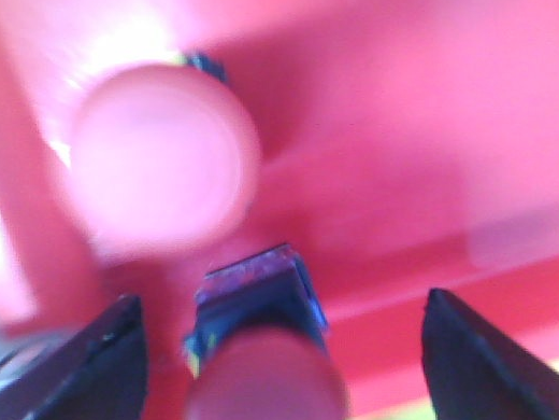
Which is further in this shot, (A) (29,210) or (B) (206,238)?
(A) (29,210)

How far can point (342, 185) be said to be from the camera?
0.190 m

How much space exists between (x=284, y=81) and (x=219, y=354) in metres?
0.096

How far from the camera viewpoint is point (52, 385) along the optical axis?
0.080 meters

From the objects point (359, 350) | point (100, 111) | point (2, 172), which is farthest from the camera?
point (359, 350)

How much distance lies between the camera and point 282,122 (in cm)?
18.2

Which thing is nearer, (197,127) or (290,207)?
(197,127)

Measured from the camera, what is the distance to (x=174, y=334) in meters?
0.198

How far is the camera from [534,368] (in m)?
0.082

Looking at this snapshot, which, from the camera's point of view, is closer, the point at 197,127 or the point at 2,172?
the point at 197,127

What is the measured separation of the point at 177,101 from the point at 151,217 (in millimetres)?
25

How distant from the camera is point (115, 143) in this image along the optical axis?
0.353 ft

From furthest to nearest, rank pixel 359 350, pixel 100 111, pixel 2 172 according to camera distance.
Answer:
pixel 359 350, pixel 2 172, pixel 100 111

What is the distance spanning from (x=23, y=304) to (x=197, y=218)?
0.271ft

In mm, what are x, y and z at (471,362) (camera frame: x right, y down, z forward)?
(33, 26, 91)

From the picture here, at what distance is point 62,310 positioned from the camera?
0.173 metres

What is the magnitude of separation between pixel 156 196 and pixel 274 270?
0.055 meters

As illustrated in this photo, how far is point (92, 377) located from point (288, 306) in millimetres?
63

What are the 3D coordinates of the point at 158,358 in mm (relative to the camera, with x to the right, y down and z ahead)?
(-45, 54, 199)

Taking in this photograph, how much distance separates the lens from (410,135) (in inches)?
7.36

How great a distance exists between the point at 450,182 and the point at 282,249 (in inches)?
2.60

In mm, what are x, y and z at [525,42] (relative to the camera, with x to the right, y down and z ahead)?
(85, -58, 181)

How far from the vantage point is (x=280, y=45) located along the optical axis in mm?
176
